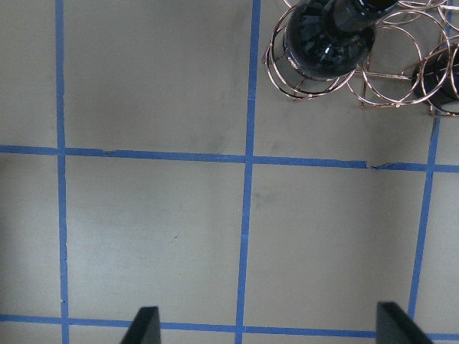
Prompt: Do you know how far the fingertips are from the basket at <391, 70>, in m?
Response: 0.389 meters.

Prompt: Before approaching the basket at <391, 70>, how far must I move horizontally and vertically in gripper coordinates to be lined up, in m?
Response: Right by 0.179 meters and up by 0.171 meters.

